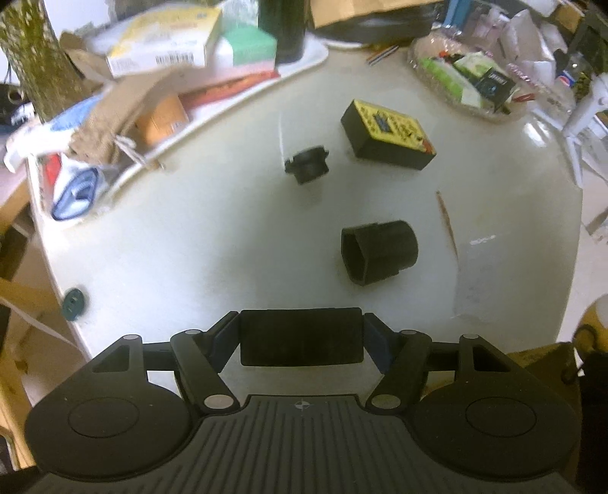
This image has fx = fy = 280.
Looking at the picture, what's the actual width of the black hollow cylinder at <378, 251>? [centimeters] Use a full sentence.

A gripper closing on the black hollow cylinder at <378, 251> needs an opening of about 4.1 cm.

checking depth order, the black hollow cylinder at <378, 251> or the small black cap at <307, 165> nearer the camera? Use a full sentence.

Between the black hollow cylinder at <378, 251> and the small black cap at <307, 165>, the one more in the foreground is the black hollow cylinder.

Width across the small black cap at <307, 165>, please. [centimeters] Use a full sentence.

The true width of the small black cap at <307, 165> is 3.6 cm.

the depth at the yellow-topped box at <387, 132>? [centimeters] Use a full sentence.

The distance between the lens and the yellow-topped box at <387, 132> is 22.7 cm.

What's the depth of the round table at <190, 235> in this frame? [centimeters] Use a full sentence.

Looking through the camera, the round table at <190, 235> is about 22.7 cm away.

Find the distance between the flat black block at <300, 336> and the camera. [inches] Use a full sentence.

The flat black block at <300, 336> sits 5.1 in from the camera.

